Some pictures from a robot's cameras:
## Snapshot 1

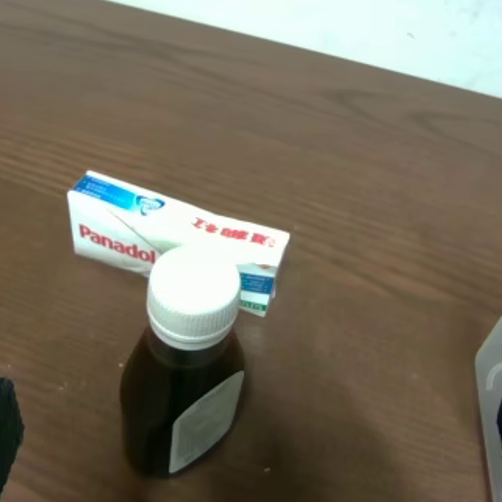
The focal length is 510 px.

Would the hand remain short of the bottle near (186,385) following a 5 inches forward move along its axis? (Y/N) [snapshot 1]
N.
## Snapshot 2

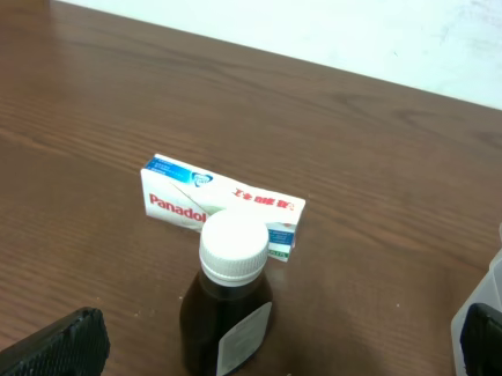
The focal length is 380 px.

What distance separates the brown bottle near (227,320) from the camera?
7.1 inches from the camera.
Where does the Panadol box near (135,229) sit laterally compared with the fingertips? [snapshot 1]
2.4 inches to the left to line up with the Panadol box near (135,229).
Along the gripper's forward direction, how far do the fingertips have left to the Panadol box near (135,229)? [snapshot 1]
Around 6.9 inches to go.
